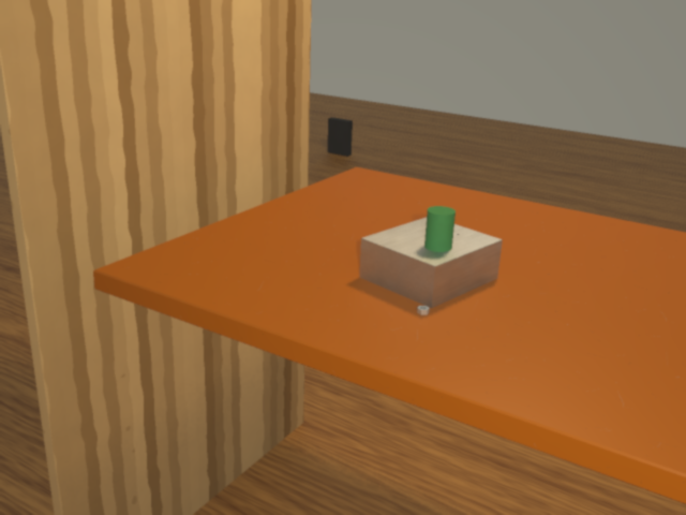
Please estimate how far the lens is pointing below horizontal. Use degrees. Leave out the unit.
22
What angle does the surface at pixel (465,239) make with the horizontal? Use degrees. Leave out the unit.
0
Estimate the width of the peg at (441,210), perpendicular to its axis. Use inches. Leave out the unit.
1.4
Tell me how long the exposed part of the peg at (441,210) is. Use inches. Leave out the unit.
2.0
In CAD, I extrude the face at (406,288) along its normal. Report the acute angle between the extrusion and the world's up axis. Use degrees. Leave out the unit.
90
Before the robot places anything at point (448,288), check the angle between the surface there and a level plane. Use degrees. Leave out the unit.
90
